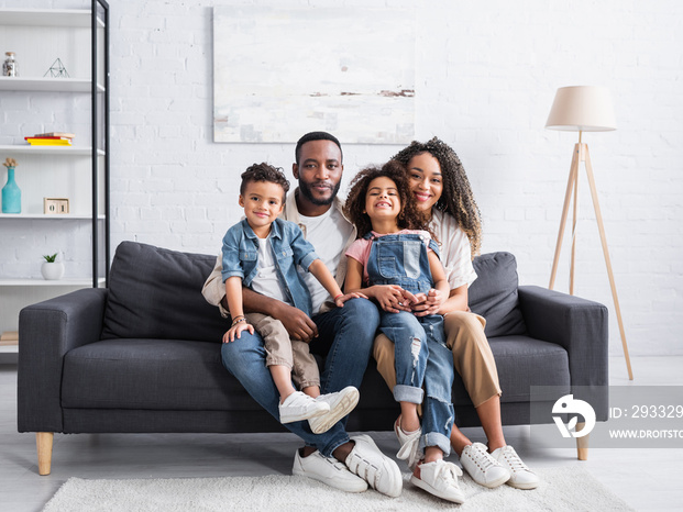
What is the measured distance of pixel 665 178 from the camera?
3.78 meters

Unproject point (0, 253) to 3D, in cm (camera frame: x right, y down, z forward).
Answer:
(-190, -2, 366)

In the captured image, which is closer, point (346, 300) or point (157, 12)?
point (346, 300)

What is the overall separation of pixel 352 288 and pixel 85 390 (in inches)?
34.4

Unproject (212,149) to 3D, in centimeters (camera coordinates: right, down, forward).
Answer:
(-72, -60, 367)

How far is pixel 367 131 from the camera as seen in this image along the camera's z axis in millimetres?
3662

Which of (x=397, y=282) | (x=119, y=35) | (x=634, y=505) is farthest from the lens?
(x=119, y=35)

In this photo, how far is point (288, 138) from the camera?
12.0 ft

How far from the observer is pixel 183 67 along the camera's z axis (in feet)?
11.9

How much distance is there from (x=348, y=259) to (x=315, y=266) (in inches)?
4.8

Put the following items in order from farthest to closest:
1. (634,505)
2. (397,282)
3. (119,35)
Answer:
1. (119,35)
2. (397,282)
3. (634,505)

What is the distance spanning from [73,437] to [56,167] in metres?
1.86

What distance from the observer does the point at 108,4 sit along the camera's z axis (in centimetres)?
356

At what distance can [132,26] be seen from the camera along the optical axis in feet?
11.8

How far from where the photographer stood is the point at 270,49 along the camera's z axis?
361 centimetres

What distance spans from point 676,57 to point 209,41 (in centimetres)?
270

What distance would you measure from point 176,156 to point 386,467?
95.9 inches

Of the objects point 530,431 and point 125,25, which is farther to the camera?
point 125,25

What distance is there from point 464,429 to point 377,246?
0.80m

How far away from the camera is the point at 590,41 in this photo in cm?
372

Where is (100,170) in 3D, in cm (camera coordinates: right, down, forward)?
(-135, -48, 367)

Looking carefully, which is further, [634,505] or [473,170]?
[473,170]

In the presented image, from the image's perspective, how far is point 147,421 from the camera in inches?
78.0
